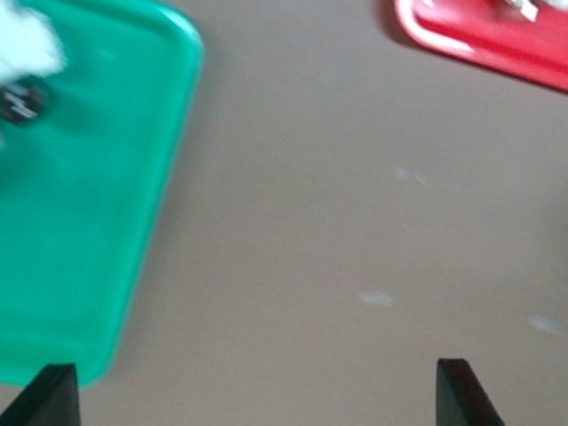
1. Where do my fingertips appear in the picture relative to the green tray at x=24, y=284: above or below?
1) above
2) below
2) below
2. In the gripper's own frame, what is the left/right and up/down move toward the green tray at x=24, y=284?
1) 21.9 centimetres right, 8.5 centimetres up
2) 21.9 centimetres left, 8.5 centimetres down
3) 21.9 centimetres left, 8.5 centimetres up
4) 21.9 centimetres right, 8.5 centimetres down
2) 21.9 centimetres left, 8.5 centimetres down
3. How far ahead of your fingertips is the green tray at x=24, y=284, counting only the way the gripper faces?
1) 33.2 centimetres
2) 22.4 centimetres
1) 33.2 centimetres
